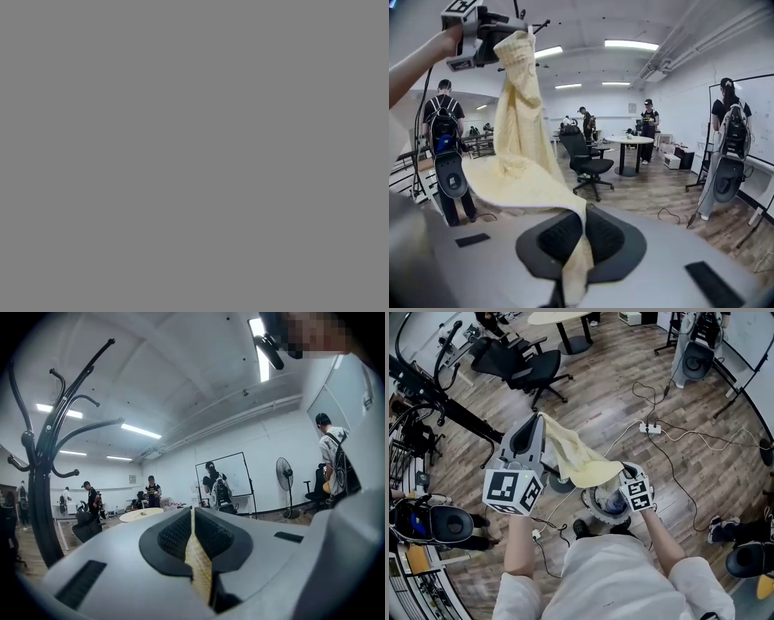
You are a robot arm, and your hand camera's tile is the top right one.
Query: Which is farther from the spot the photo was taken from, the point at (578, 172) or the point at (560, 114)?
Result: The point at (560, 114)
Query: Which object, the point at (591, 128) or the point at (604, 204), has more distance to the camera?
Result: The point at (591, 128)
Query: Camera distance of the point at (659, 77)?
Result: 8.9 feet
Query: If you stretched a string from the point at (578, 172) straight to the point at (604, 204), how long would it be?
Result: 1.8 feet
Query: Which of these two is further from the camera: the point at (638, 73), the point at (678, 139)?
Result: The point at (638, 73)
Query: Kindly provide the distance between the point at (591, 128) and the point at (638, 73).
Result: 11.4 feet
